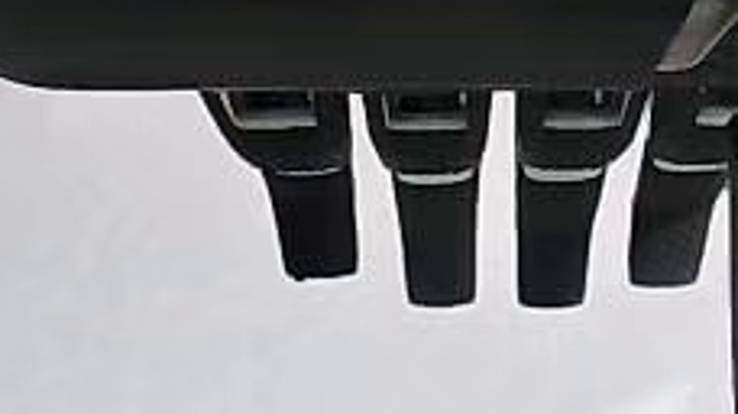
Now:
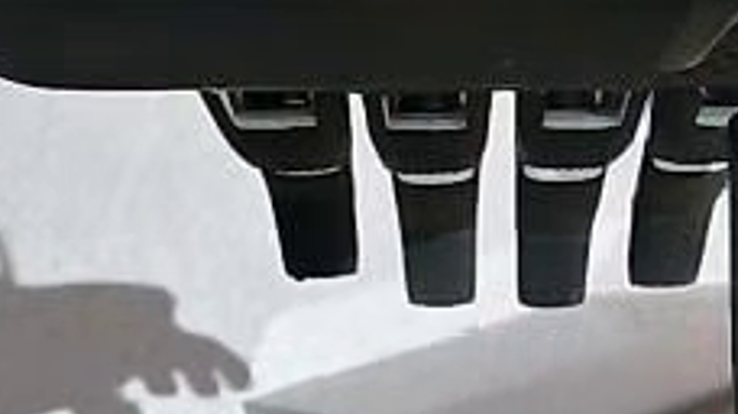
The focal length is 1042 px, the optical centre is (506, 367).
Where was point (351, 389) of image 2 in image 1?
out of view
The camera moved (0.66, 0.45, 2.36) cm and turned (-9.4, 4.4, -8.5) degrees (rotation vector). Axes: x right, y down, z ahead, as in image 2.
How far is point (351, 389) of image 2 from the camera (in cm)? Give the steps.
Same point in image 1: out of view, so can't triangulate
Estimated depth ≈ 70.3 cm
